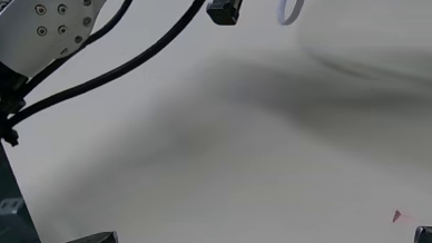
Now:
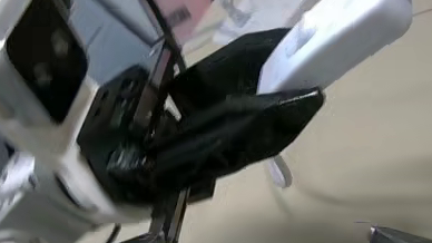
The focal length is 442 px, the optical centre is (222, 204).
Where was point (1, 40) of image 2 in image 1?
out of view
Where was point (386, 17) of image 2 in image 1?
out of view
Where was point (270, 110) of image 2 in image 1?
out of view
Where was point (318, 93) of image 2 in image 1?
out of view
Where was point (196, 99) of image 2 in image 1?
out of view
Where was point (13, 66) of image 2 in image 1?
out of view
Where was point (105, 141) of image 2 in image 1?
out of view
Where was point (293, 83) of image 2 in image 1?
out of view
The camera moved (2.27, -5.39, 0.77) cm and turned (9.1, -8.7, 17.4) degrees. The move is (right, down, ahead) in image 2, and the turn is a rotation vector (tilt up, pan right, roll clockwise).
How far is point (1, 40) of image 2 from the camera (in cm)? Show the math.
Same point in image 1: out of view, so can't triangulate
Estimated depth ≈ 13.5 cm
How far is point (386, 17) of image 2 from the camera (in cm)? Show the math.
Same point in image 1: out of view, so can't triangulate
Estimated depth ≈ 11.6 cm
